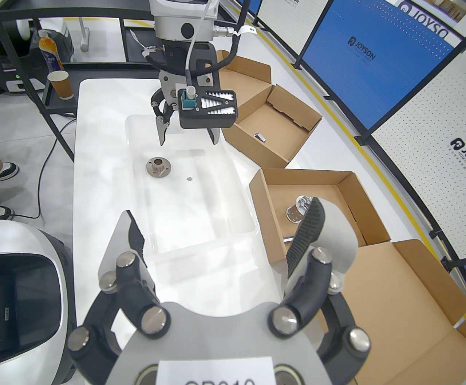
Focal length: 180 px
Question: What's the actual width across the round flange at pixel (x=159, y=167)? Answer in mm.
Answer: 53 millimeters

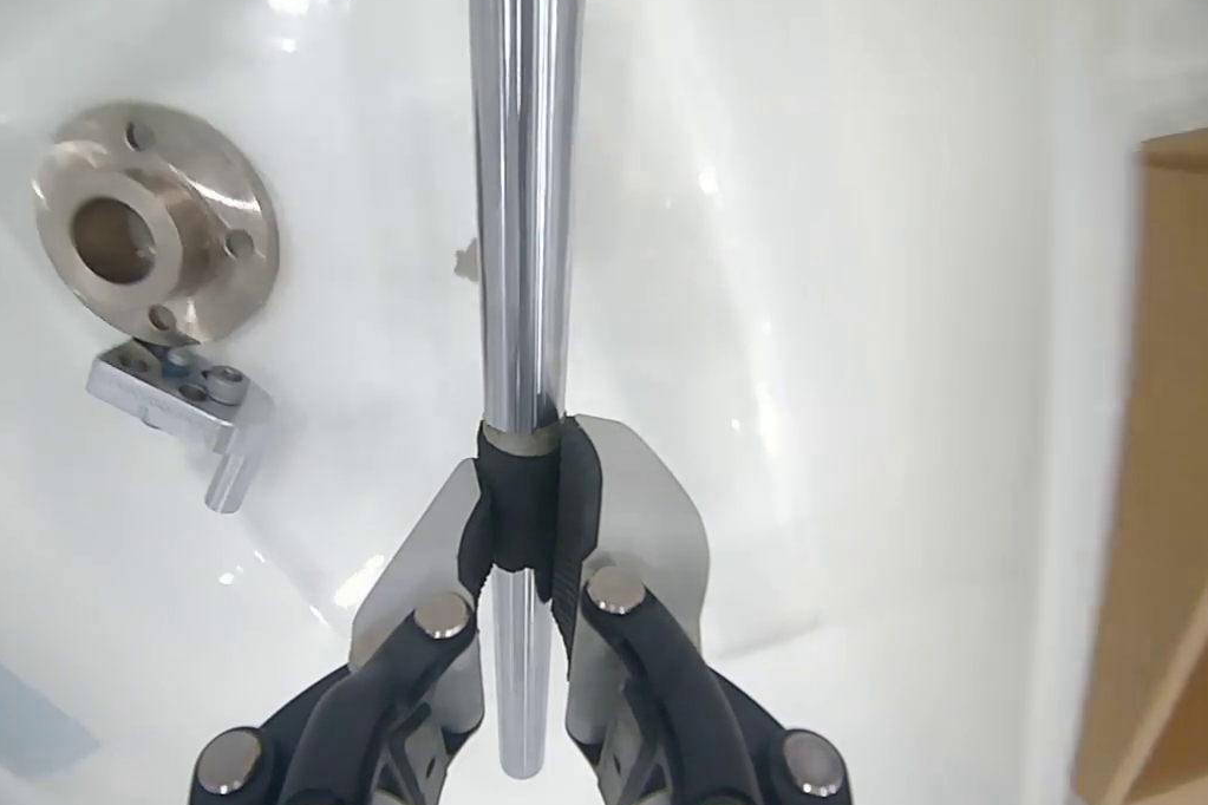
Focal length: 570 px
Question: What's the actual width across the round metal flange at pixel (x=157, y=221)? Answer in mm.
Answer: 63 millimeters

